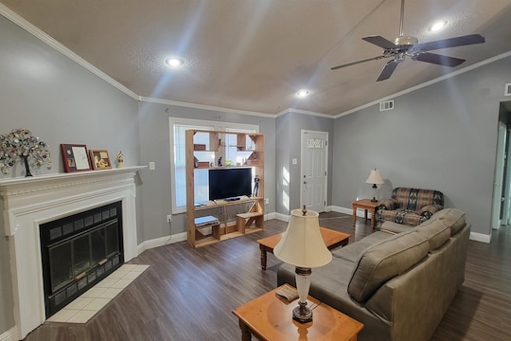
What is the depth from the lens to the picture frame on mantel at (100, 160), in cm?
282.6
